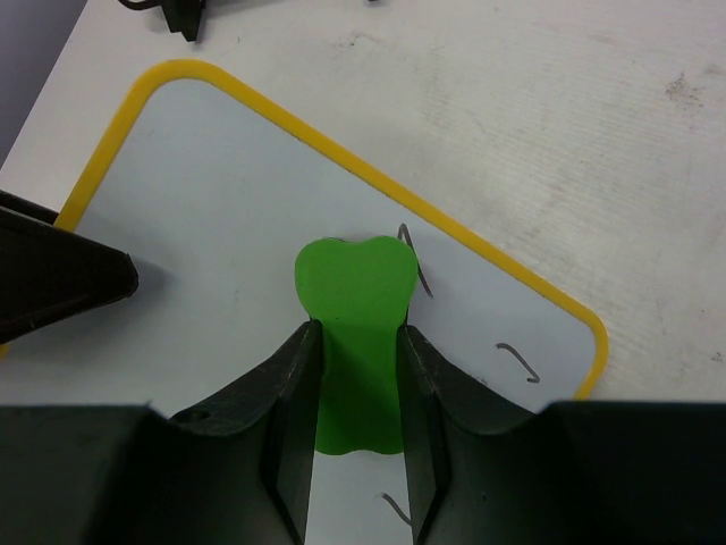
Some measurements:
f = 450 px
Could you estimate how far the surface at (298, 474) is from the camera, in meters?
0.09
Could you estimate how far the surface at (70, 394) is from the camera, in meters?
0.15
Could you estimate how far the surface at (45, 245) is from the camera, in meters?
0.12
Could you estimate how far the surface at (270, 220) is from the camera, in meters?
0.15
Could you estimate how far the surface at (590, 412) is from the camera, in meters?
0.03
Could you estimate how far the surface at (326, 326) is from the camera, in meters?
0.14
